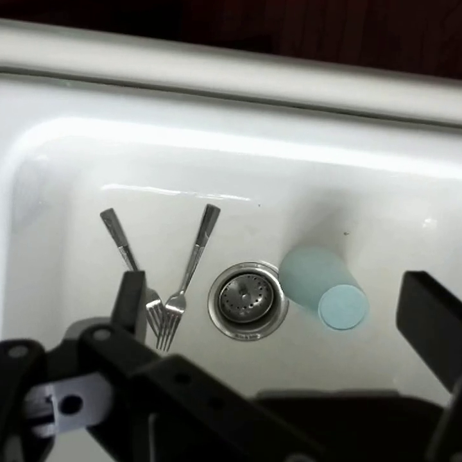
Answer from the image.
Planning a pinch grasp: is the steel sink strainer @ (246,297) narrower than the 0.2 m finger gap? yes
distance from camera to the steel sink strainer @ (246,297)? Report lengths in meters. 0.685 m
